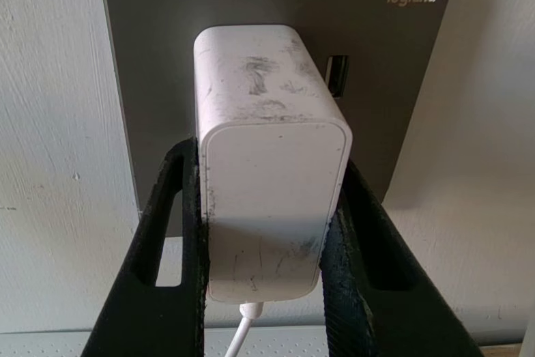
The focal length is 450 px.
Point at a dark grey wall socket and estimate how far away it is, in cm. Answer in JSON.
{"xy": [362, 12], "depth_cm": 11.5}
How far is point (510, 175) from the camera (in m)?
0.165
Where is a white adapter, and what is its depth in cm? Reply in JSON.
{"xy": [274, 134], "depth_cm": 8.4}
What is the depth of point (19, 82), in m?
0.129
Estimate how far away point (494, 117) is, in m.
0.149
